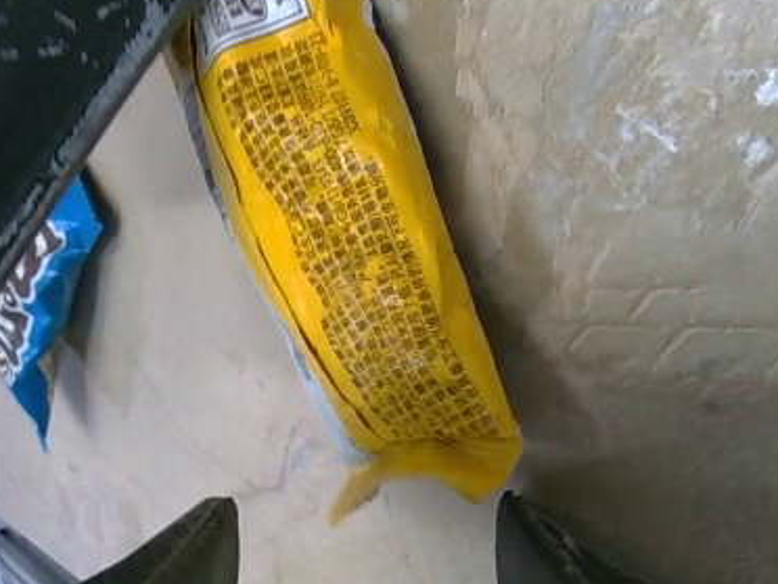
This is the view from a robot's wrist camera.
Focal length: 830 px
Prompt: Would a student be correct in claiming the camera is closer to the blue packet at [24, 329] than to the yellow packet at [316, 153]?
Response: no

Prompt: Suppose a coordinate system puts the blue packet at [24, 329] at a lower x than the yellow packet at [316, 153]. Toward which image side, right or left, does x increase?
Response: right

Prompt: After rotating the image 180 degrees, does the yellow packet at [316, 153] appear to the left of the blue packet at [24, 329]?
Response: yes

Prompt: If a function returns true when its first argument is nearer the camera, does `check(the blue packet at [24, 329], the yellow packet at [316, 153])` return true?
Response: no

